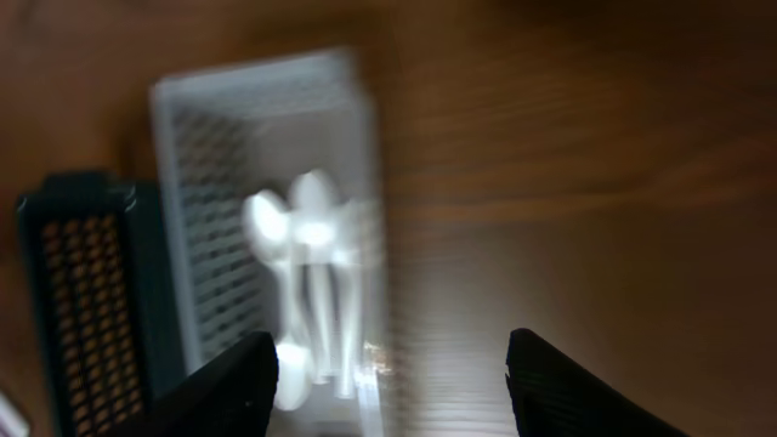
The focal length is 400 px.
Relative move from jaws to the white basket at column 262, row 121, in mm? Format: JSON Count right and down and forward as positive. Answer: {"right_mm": -101, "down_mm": -8, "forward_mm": 251}
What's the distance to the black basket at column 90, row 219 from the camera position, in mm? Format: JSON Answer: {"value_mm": 324}
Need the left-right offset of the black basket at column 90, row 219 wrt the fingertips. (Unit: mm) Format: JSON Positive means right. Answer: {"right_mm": -246}
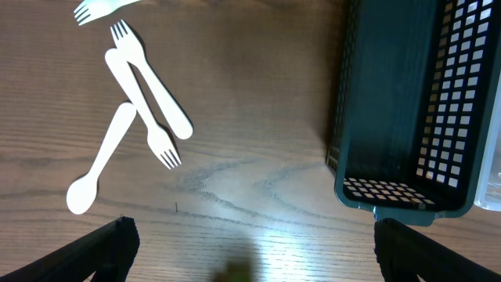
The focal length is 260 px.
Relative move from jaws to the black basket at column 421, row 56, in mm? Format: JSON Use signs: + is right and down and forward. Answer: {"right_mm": 202, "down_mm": -31, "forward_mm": 244}
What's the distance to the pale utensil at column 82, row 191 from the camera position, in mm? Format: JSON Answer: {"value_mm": 322}
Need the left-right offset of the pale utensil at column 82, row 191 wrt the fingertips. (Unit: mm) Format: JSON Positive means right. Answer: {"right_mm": -217}
